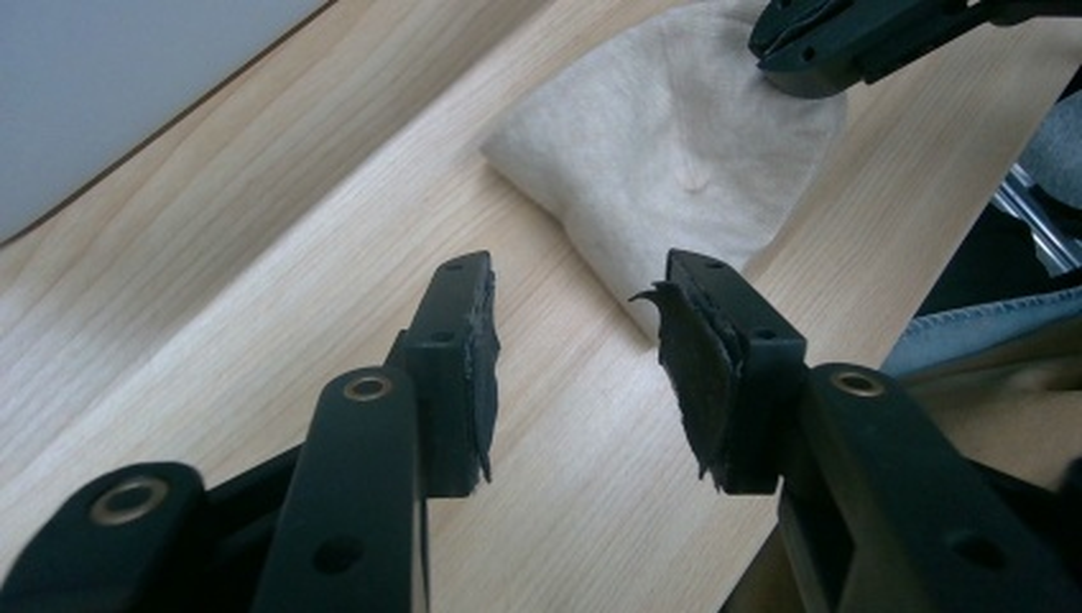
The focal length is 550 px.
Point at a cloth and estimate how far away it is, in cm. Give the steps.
Location: (654, 146)
Endpoints: (597, 47), (764, 243)
Size in the image = √((764 - 597)² + (243 - 47)²) = 257 px
Physical size ≈ 8.1 cm
Depth = focal length × physical size / size in the image = 550 × 8.1 / 257 = 17.3 cm
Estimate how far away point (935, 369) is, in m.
0.276
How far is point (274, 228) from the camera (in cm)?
16.1
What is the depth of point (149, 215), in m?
0.154
